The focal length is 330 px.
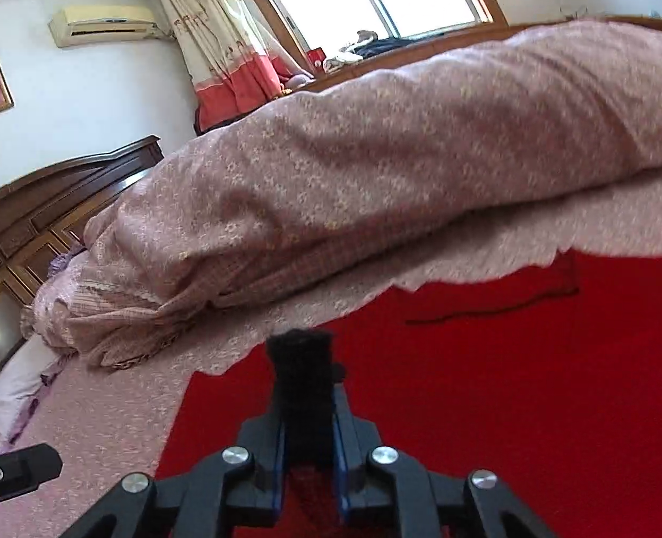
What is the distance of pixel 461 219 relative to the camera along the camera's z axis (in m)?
0.31

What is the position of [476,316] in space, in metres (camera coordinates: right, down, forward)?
(0.098, 0.029, 0.200)

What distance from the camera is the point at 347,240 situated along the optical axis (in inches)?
11.66

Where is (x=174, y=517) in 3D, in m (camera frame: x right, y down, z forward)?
(-0.038, 0.061, 0.057)

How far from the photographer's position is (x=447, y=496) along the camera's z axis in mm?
66

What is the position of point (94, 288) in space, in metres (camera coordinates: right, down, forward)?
(-0.343, 0.018, 0.383)

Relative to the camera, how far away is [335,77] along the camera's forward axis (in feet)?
5.81

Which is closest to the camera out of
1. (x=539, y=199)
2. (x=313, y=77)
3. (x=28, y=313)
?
(x=539, y=199)

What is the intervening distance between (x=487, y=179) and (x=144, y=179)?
46.7cm

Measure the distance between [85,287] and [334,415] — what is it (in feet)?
1.58

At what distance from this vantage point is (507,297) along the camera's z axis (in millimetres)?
198

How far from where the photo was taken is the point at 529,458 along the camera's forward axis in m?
0.11

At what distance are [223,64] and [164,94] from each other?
0.47 m

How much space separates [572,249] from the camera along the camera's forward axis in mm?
191

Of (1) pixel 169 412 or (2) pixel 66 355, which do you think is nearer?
(1) pixel 169 412

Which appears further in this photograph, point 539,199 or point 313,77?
point 313,77

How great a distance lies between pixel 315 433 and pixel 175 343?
1.119ft

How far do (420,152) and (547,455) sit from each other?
227 millimetres

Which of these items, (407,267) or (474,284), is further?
(407,267)

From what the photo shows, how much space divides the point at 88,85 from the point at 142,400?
1.98 metres

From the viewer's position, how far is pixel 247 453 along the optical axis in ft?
0.24

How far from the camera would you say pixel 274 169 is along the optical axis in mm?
274

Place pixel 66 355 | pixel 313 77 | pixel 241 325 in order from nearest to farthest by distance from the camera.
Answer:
pixel 241 325 → pixel 66 355 → pixel 313 77
